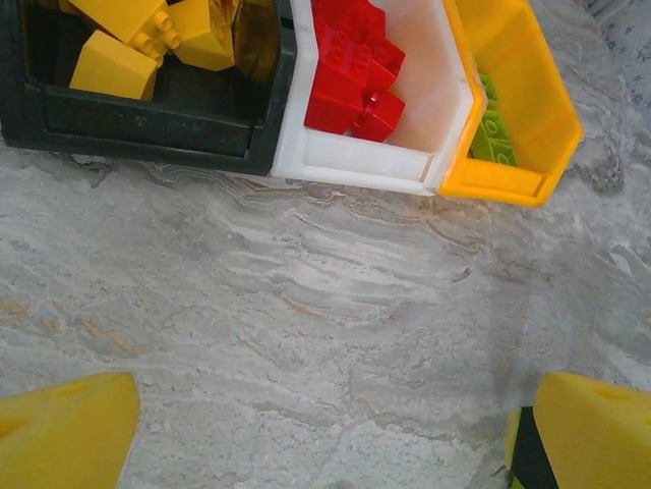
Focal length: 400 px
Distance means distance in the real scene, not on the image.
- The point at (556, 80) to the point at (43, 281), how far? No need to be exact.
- Roughly 38 cm
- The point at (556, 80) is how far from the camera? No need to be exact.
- Roughly 32 cm
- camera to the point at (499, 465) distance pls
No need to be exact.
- Roughly 26 cm
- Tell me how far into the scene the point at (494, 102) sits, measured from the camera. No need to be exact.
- Roughly 37 cm
